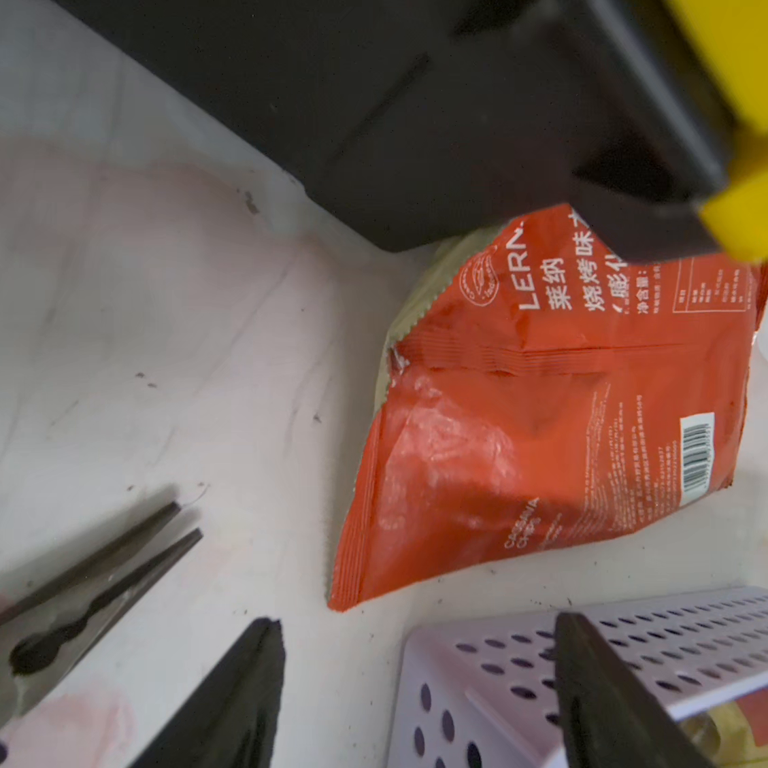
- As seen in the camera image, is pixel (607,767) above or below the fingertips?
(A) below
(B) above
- A
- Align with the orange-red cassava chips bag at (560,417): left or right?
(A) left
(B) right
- B
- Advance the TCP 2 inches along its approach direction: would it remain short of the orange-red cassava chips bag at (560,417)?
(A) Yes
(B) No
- A
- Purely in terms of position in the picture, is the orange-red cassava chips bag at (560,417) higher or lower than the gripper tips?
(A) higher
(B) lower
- A
